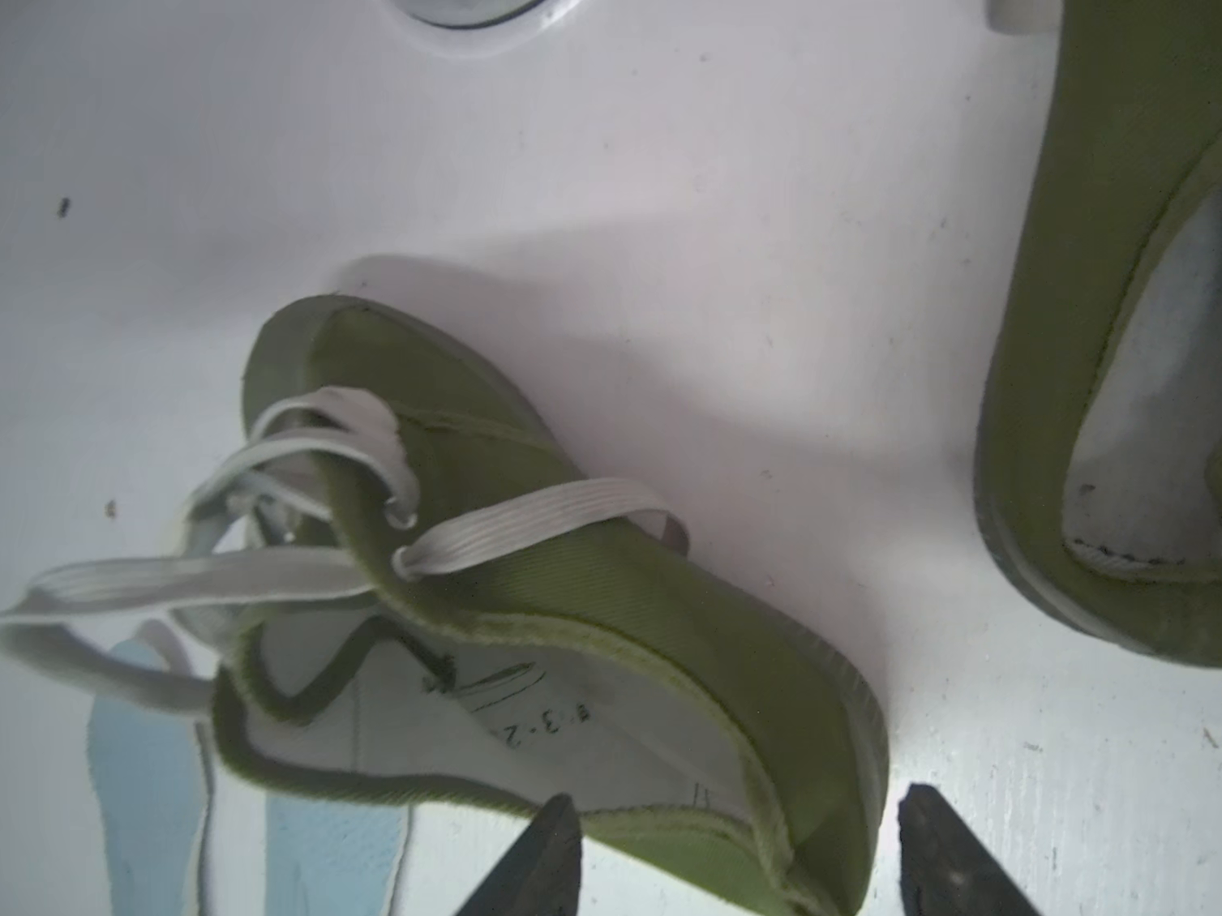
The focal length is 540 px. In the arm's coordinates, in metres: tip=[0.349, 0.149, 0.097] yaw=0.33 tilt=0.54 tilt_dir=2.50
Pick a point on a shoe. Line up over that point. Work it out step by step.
Shoe: pixel (1182, 83)
Spot straight below the gripper: (791, 664)
Error right in the image ≈ 0.076 m
Error up in the image ≈ 0.123 m
Image right, in the arm's axes = (cos(yaw), sin(yaw)) = (cos(0.33), sin(0.33)) = (0.946, 0.324)
Image up, in the arm's axes = (-sin(yaw), cos(yaw)) = (-0.324, 0.946)
Move = error right × image right + error up × image up = 0.076 × (0.946, 0.324) + 0.123 × (-0.324, 0.946) = (0.032, 0.141) m
New position = tip + move = (0.349, 0.149) + (0.032, 0.141) = (0.381, 0.290) m
Length of the move = √(0.032² + 0.141²) = 0.145 m
Lined up before moving (within 0.02 m)? 0.145 ≥ 0.02, so no
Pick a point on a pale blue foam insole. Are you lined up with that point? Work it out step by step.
Pale blue foam insole: pixel (144, 758)
Spot straight below the gripper: (791, 664)
Error right in the image ≈ -0.343 m
Error up in the image ≈ -0.084 m
Image right, in the arm's axes = (cos(yaw), sin(yaw)) = (cos(0.33), sin(0.33)) = (0.946, 0.324)
Image up, in the arm's axes = (-sin(yaw), cos(yaw)) = (-0.324, 0.946)
Move = error right × image right + error up × image up = -0.343 × (0.946, 0.324) + (-0.084) × (-0.324, 0.946) = (-0.297, -0.191) m
New position = tip + move = (0.349, 0.149) + (-0.297, -0.191) = (0.052, -0.042) m
Length of the move = √((-0.297)² + (-0.191)²) = 0.353 m
Lined up (within 0.02 m)? 0.353 ≥ 0.02, so no
